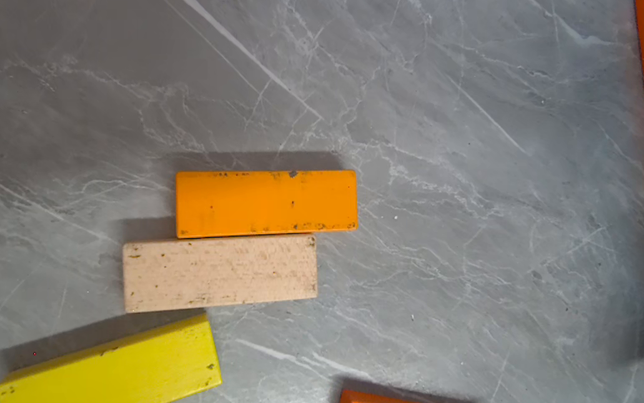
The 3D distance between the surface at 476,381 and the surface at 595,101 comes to 175 millimeters.
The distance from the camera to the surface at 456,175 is 241 millimeters.
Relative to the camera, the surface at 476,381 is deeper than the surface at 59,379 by 74 millimeters.
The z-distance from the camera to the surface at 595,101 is 271 millimeters.
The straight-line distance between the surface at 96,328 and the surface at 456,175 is 200 millimeters.
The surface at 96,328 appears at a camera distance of 189 millimeters.
